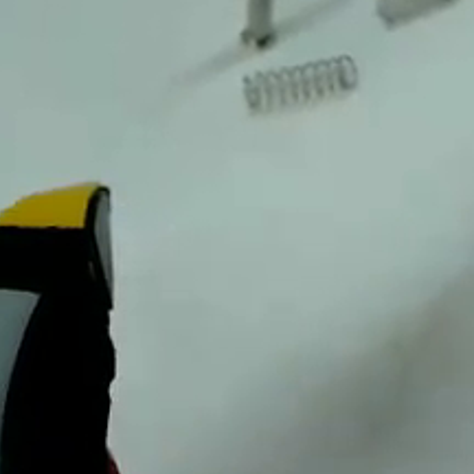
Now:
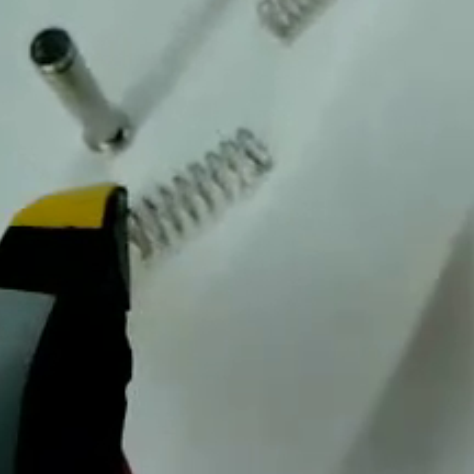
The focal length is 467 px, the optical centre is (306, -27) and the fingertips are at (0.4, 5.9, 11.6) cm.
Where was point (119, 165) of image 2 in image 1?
[257, 59]
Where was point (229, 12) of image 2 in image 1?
out of view
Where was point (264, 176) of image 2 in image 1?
[347, 94]
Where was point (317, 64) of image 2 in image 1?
[404, 46]
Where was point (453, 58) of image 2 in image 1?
out of view
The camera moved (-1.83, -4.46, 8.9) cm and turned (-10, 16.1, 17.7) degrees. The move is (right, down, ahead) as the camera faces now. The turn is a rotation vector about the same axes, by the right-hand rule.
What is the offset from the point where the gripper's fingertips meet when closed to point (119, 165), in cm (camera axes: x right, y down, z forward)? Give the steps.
Match in image 1: (257, 59)
Lens distortion: too large to triangulate
Estimated depth ~ 13.4 cm
Right of the camera ~ -6.1 cm
Down from the camera ~ 6.3 cm
Offset = (right, down, depth) - fingertips = (-6.1, 6.3, 13.4) - (0.4, 5.9, 11.6) = (-6.5, 0.4, 1.8) cm
Is that point where the fingertips would close? no
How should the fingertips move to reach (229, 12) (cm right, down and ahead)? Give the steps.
Match in image 1: out of view, so can't triangulate
Estimated depth ~ 17.8 cm
Right of the camera = (x - centre x) * depth / focal length = (229 - 306) * 17.8 / 467 = -2.9 cm
Down from the camera = (y - centre y) * depth / focal length = (12 - (-27)) * 17.8 / 467 = 1.5 cm
Offset = (right, down, depth) - fingertips = (-2.9, 1.5, 17.8) - (0.4, 5.9, 11.6) = (-3.3, -4.4, 6.2) cm
Is that point where the fingertips would close? no
